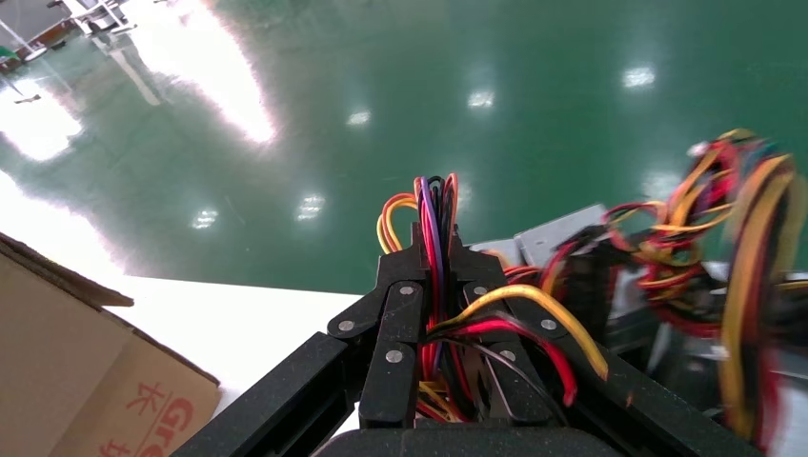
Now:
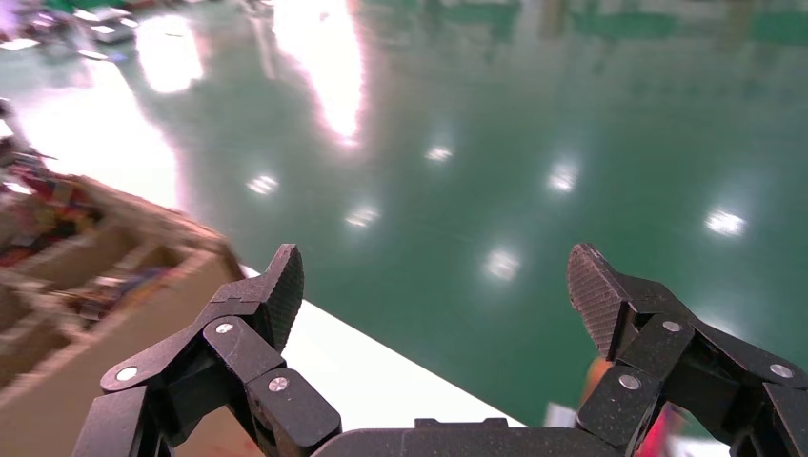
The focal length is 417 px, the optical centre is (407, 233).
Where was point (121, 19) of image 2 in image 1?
out of view
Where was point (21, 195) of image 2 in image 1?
out of view
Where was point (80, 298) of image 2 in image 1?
out of view
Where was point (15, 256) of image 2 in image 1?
out of view
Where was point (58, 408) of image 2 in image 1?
out of view
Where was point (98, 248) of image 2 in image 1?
out of view
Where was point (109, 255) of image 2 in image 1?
out of view
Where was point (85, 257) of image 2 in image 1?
out of view
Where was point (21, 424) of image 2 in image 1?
out of view
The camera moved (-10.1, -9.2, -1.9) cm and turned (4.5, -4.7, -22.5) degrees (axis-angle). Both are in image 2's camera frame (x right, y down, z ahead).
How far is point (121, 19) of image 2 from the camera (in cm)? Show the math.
In image 1: out of view, so can't triangulate
Depth ≈ 433.9 cm
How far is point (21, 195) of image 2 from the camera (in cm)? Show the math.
In image 1: out of view, so can't triangulate
Depth ≈ 41.1 cm
